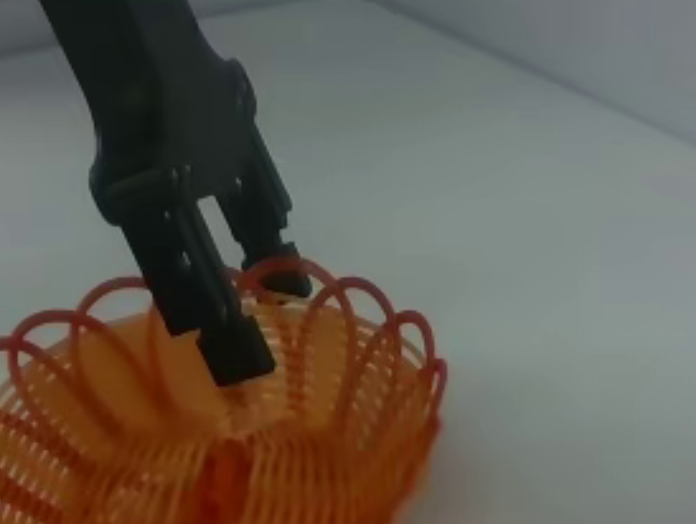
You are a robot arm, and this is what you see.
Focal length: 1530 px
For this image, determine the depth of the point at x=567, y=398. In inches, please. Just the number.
19.3
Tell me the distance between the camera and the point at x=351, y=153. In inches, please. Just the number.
27.6
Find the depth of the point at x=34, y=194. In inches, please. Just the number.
26.6
